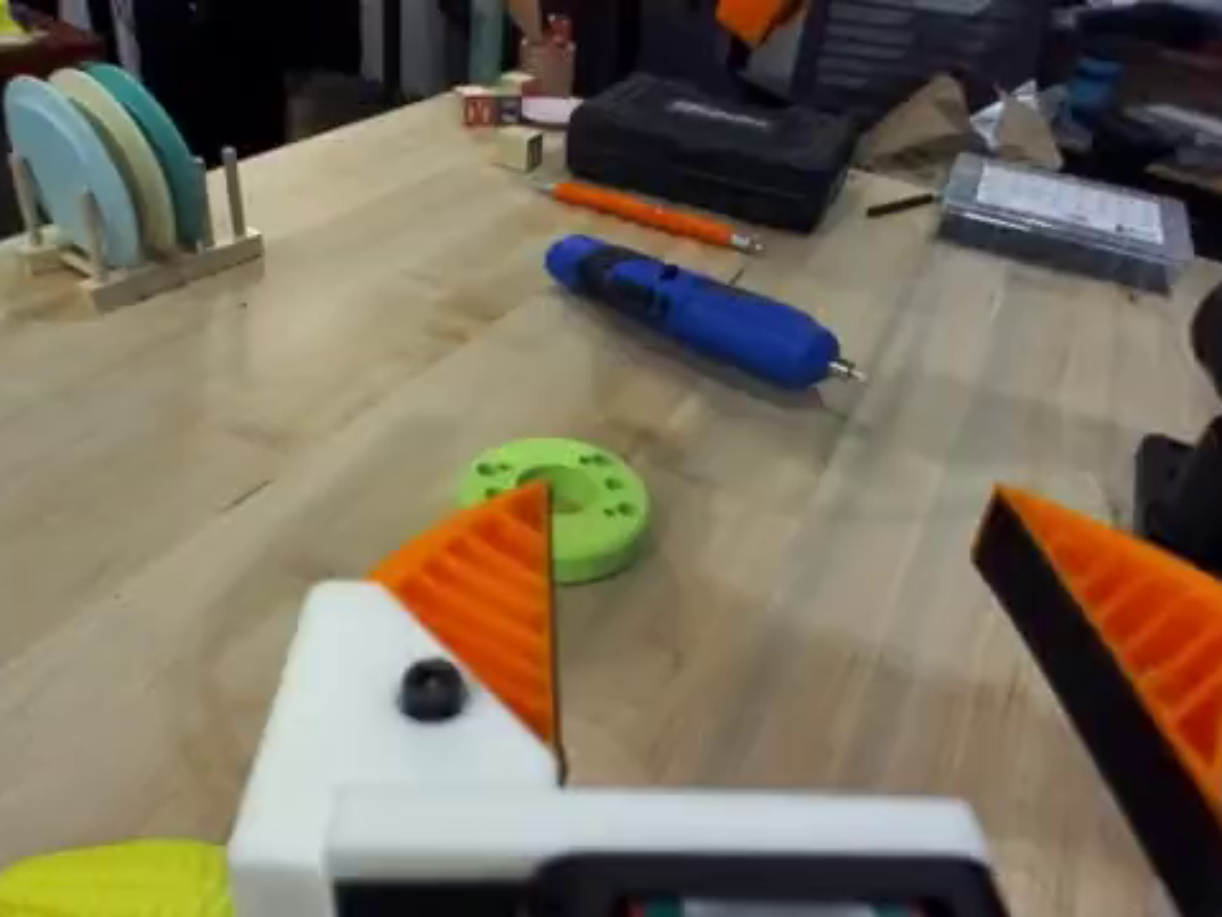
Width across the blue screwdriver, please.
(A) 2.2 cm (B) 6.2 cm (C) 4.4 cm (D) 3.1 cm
C
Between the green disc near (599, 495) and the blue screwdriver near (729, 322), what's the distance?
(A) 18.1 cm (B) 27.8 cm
A
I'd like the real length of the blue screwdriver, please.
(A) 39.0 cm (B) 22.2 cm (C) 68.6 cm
B
